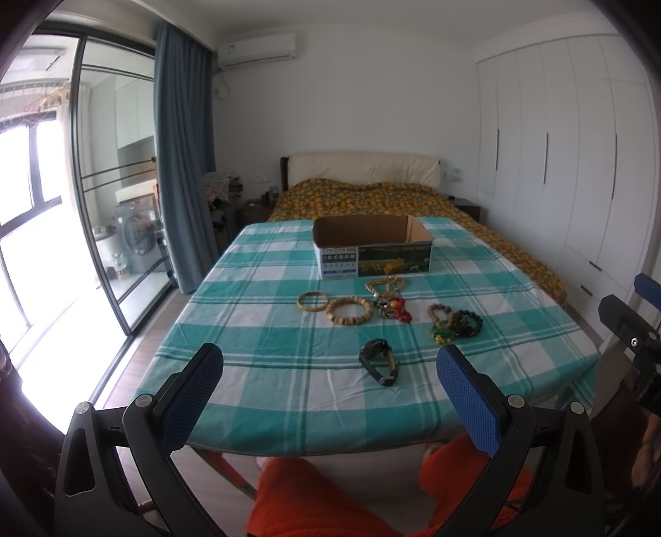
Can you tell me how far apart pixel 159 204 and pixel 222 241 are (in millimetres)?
834

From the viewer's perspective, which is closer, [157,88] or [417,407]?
[417,407]

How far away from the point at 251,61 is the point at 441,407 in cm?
306.9

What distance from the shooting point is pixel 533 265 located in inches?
46.29

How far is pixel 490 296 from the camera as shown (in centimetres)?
50.2

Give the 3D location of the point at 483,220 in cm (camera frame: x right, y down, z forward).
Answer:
(191.1, -65.8, 268.7)

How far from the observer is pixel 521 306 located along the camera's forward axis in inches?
17.86

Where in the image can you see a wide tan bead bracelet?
(351, 311)

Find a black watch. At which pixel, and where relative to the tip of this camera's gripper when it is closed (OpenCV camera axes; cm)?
(379, 362), offset (7.9, 10.1, 24.0)

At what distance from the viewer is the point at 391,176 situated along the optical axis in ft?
8.172

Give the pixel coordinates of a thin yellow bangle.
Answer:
(313,300)

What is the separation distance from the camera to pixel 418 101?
7.411ft

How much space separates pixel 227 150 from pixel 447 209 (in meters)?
2.423

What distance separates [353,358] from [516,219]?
8.621ft

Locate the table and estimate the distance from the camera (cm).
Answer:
[256, 339], 42.3 cm

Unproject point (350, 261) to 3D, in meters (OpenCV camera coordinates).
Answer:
(0.050, -0.028, 0.580)

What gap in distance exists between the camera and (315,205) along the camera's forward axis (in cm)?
226.0

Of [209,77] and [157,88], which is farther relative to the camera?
[209,77]

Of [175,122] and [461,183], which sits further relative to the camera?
[461,183]

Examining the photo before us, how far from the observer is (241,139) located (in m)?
2.437

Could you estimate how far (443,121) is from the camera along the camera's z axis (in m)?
2.353
